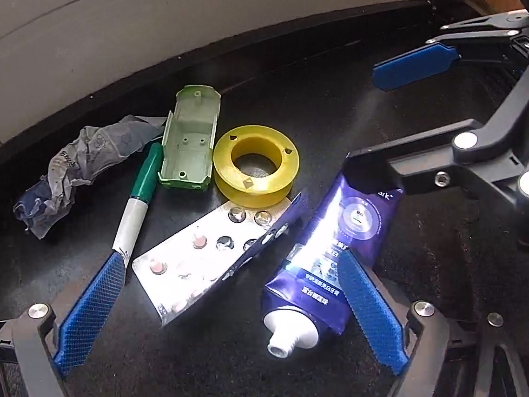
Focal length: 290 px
- Which of the yellow plastic tape spool or the white nozzle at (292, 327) would be the wrong answer to 'which is smaller in real life?'
Answer in JSON.
- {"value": "the yellow plastic tape spool"}
- If both were equally far from the lens, would the yellow plastic tape spool block less of the view behind it than the white nozzle? Answer in JSON.
- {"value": "no"}
